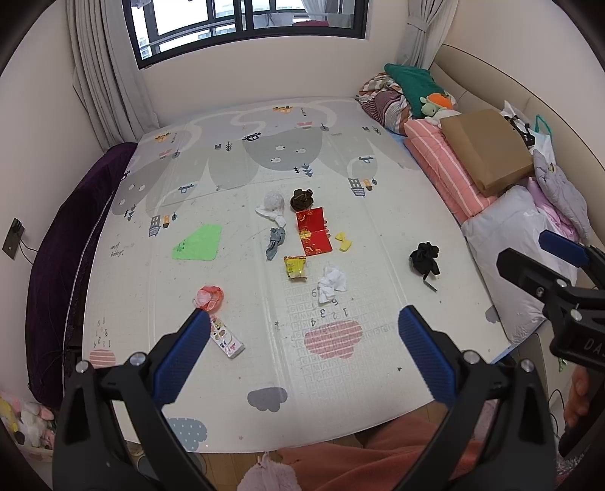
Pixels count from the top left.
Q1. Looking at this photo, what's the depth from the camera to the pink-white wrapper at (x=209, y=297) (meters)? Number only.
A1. 0.605

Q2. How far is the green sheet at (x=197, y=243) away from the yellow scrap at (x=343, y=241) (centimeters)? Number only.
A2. 49.9

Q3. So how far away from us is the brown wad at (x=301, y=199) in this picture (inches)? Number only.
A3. 30.4

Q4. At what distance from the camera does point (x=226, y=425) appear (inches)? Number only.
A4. 17.8

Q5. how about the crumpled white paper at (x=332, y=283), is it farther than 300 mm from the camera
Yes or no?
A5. Yes

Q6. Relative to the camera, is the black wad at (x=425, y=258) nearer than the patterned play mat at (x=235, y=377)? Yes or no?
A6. No

